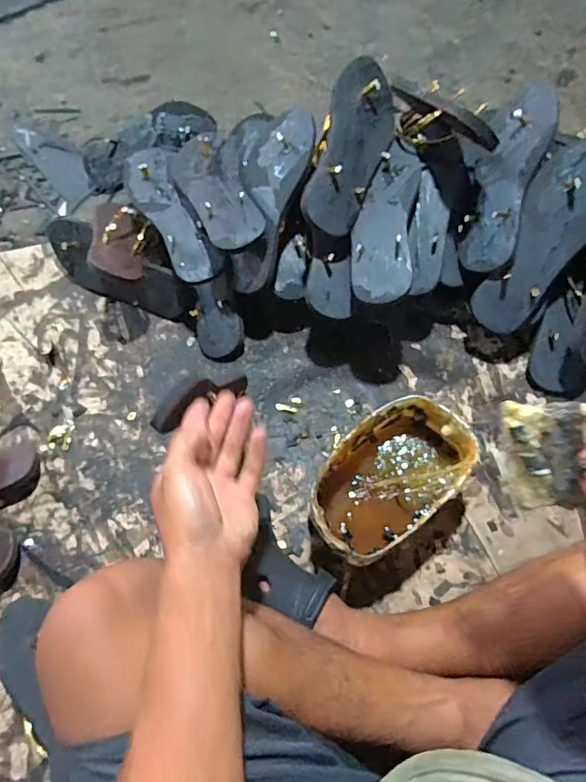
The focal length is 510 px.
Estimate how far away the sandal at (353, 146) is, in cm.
64.0
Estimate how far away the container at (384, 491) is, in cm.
60.4
